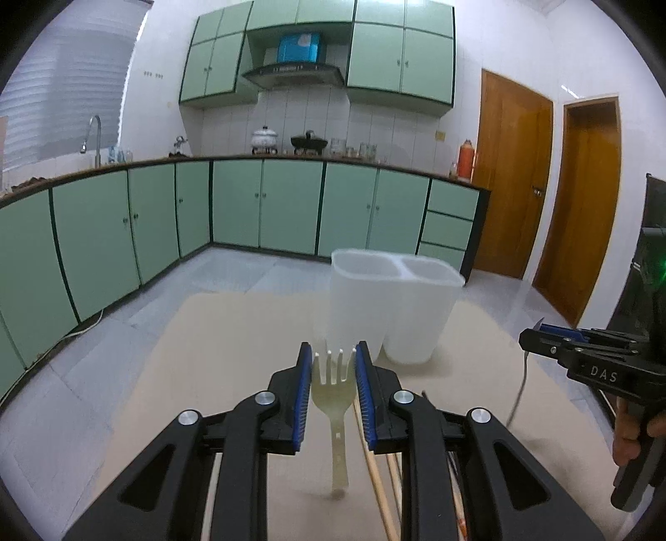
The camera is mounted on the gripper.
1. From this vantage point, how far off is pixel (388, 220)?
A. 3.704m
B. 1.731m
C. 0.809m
B
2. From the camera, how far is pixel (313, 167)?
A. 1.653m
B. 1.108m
A
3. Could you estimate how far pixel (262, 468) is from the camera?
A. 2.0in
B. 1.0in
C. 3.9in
A
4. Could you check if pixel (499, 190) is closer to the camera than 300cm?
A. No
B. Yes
B
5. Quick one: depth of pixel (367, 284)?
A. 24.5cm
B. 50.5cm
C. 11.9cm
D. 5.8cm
A
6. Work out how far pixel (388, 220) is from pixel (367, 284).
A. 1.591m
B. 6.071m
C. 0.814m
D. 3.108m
A
